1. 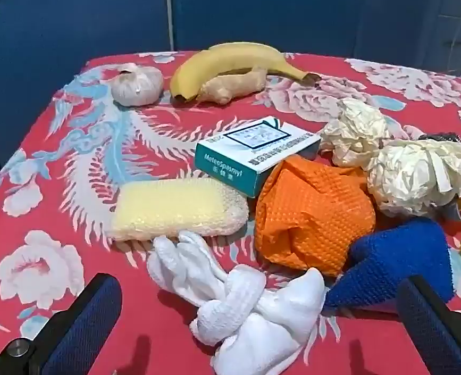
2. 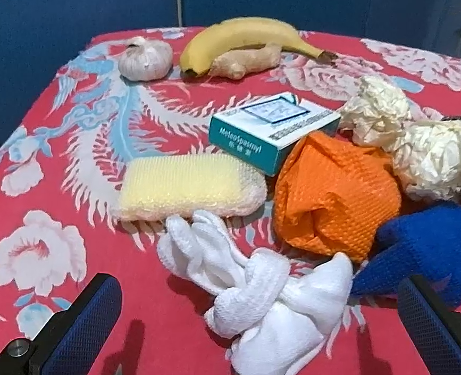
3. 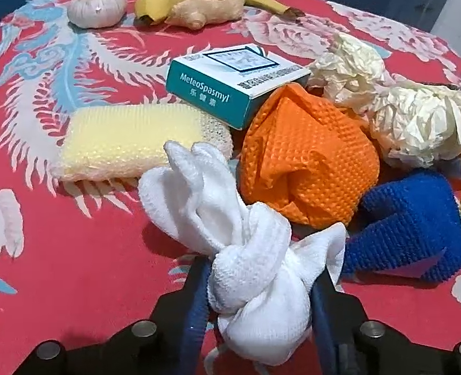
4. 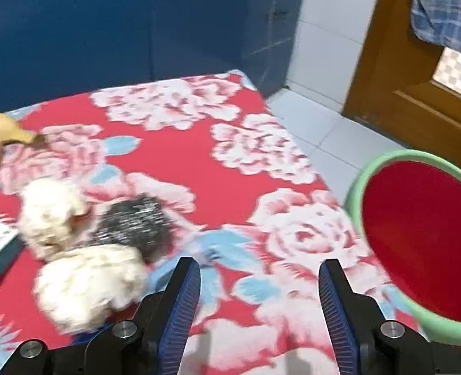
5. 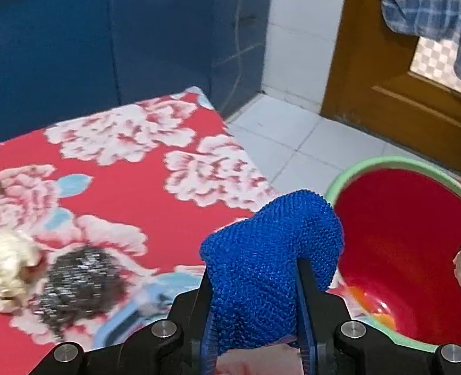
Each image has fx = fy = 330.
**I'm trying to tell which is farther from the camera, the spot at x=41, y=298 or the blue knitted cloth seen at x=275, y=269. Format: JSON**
{"result": "spot at x=41, y=298"}

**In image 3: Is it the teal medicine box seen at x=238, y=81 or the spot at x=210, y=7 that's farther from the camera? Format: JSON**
{"result": "spot at x=210, y=7"}

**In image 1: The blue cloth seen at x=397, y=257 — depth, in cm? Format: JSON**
{"result_cm": 14.4}

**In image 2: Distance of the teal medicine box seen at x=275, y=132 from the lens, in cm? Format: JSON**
{"result_cm": 18.4}

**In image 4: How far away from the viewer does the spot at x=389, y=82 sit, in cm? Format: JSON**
{"result_cm": 114.6}

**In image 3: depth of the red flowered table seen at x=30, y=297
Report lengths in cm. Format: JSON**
{"result_cm": 11.7}

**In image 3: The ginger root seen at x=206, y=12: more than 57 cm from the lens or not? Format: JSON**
{"result": false}

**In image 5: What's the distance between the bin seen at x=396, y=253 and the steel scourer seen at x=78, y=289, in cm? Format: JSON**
{"result_cm": 42.2}

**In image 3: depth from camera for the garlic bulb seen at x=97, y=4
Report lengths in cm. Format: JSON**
{"result_cm": 22.4}

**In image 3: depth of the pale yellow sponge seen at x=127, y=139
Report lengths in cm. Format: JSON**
{"result_cm": 14.6}

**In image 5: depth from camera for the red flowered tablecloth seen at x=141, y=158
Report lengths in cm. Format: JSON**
{"result_cm": 32.2}

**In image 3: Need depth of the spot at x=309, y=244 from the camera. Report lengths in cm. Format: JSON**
{"result_cm": 11.5}

